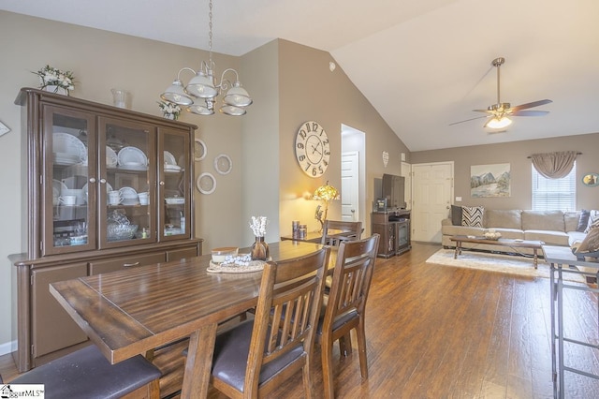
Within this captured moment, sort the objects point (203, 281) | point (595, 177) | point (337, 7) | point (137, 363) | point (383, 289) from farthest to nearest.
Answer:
point (595, 177), point (383, 289), point (337, 7), point (203, 281), point (137, 363)

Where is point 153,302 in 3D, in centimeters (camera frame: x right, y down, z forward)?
(-61, 43, 113)

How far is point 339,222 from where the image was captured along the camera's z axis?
106 inches

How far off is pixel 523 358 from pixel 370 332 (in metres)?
1.14

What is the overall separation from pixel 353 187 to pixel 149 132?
385cm

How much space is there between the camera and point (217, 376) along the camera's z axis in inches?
46.4

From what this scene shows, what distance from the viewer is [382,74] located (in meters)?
4.66

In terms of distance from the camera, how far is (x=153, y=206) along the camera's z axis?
2.53 m

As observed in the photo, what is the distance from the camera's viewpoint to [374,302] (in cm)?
316

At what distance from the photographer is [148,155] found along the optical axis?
250cm

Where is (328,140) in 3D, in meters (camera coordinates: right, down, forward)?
(0.46, -0.93, 4.21)

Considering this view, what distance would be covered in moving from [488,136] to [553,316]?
5.79 meters

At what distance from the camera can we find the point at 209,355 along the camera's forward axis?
110 centimetres

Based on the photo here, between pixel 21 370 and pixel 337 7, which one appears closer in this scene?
pixel 21 370

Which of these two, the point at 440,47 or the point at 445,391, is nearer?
the point at 445,391

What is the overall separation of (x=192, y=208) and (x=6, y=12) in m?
2.05

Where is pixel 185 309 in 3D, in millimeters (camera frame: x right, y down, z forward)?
(-445, 431, 1054)

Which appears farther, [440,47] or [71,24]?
[440,47]

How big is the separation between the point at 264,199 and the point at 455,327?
246 centimetres

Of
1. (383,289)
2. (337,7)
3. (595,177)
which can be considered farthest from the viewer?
(595,177)

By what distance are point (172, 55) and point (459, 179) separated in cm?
688

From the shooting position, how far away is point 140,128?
2.43 meters

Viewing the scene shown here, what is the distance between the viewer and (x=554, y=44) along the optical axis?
3.68 metres
